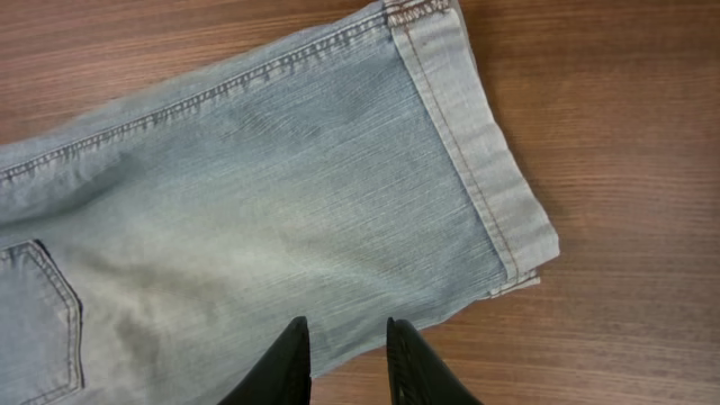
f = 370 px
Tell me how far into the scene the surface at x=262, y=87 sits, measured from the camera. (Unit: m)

0.240

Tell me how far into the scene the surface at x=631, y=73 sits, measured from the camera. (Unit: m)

0.217

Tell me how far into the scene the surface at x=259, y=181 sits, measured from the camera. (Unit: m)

0.254

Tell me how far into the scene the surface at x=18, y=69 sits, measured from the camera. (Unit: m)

0.274

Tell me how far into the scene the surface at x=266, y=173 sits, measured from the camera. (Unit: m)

0.253

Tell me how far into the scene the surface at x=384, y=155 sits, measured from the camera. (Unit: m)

0.241

